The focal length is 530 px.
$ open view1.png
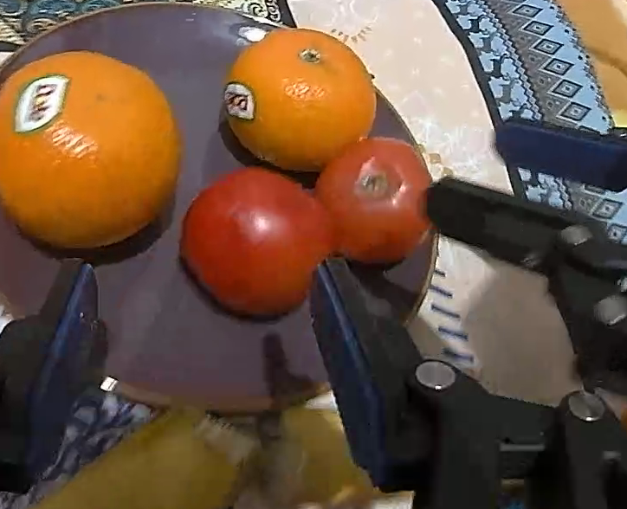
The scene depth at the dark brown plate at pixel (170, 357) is 16.8 cm.
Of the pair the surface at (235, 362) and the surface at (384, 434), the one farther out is the surface at (235, 362).
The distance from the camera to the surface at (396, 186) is 18.8 cm.
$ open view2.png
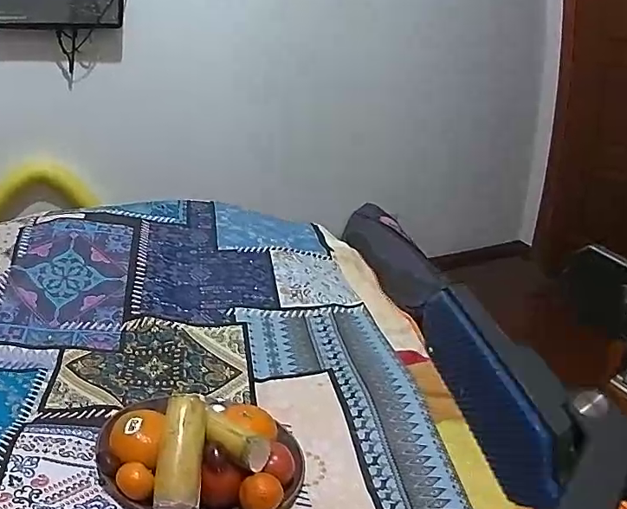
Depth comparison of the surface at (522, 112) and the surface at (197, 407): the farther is the surface at (522, 112).
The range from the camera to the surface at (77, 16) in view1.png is 21.5 cm.
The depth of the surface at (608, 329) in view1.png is 9.4 cm.
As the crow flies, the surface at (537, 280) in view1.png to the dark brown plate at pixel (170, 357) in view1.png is 17.3 cm.
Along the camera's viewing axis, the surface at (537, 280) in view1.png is 24.5 cm out.
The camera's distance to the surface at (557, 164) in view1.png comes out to 17.4 cm.
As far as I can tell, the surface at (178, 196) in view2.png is 166.8 cm from the camera.
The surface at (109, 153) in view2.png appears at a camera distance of 151.0 cm.
